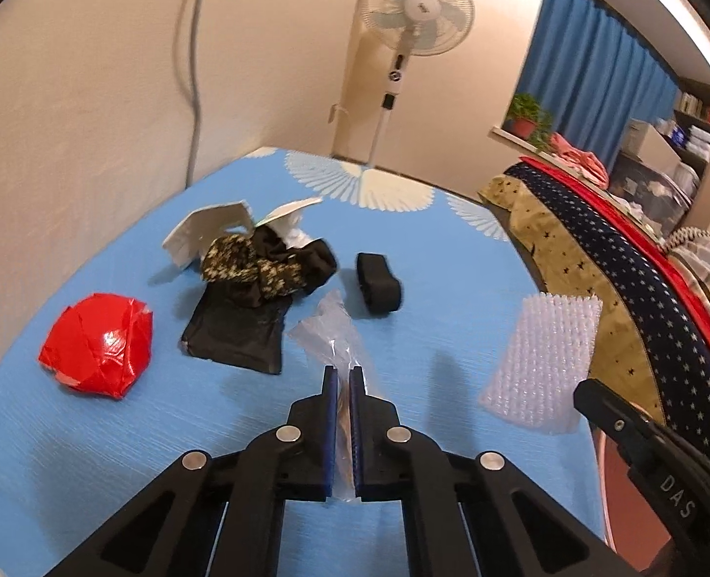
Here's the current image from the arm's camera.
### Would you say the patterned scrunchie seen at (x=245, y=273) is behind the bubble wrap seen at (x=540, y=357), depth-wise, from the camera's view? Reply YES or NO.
YES

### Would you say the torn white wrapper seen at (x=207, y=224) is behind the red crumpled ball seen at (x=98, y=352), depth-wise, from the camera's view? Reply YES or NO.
YES

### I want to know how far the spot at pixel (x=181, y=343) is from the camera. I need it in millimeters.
177 mm

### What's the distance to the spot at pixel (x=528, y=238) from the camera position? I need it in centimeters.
74.7 cm

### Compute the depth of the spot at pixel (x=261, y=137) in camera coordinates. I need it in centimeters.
50.7 cm

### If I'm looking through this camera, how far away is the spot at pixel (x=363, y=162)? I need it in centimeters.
144.4 cm

